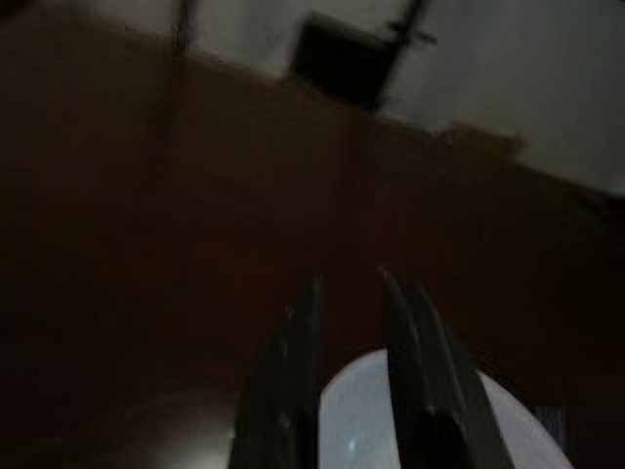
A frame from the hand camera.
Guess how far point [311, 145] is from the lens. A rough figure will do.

About 0.50 m

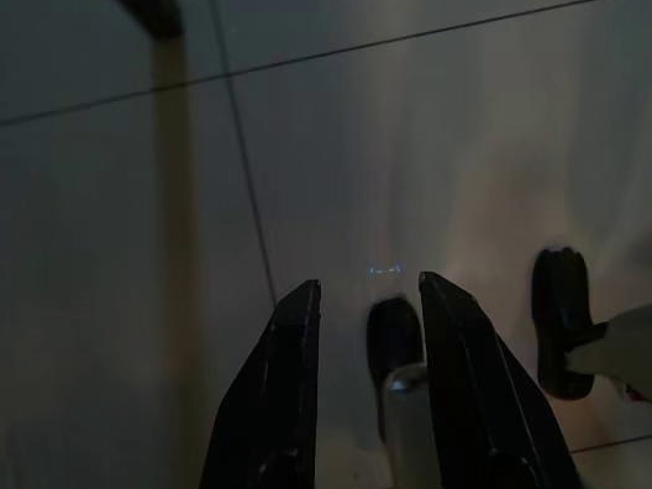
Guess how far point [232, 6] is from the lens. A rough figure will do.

About 0.69 m

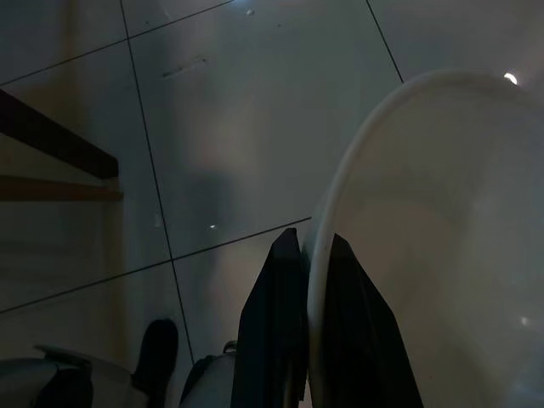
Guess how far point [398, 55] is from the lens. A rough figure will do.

About 0.77 m

